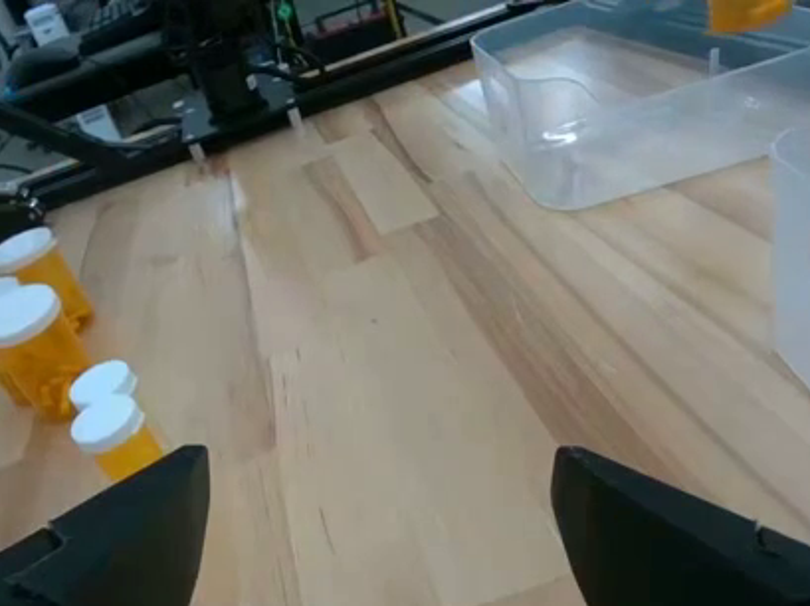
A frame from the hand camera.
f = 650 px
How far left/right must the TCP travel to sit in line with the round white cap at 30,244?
0.203 m to the left
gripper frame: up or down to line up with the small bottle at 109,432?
Down
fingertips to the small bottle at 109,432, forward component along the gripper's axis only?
~0.118 m
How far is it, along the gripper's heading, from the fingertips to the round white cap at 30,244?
~0.313 m
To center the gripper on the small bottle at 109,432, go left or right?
Left
